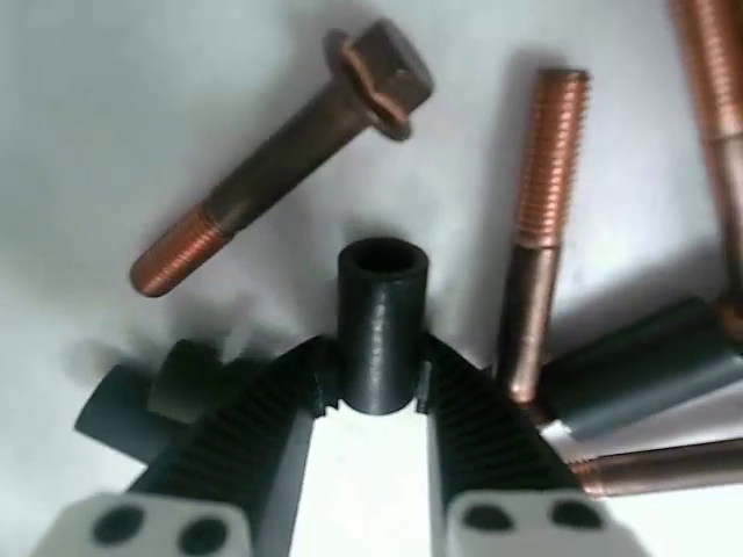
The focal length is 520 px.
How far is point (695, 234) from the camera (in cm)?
10.4
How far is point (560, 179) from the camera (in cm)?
9.5
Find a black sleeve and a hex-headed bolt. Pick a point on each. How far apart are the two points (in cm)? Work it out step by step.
Black sleeve: at (383, 319), depth ≈ 10.6 cm
Hex-headed bolt: at (285, 157), depth ≈ 9.9 cm
Gap in the image plane ≈ 3.6 cm
Depth gap = 10.6 - 9.9 = 0.7 cm
Distance = √(gap in the image plane² + depth gap²) = √(3.6² + 0.7²) = 3.7 cm
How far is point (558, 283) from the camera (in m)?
0.113
